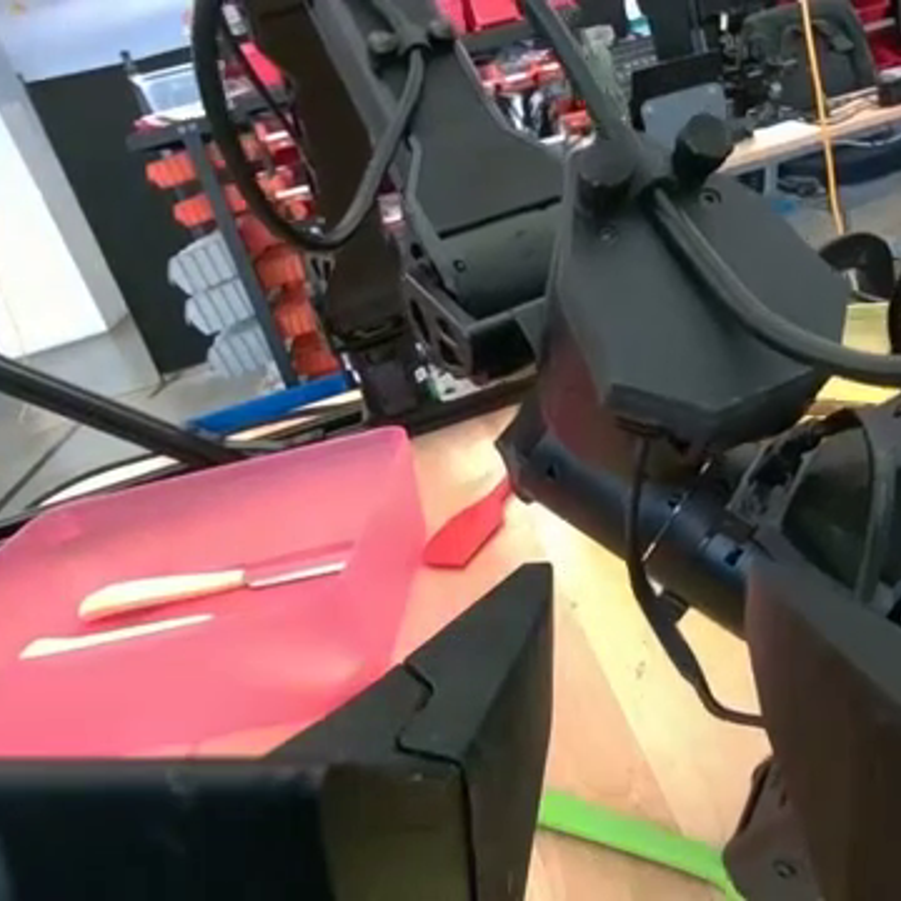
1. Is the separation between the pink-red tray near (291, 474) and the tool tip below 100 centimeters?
Yes.
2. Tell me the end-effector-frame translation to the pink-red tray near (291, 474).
18.5 centimeters to the left, 13.3 centimeters down, 37.1 centimeters forward.
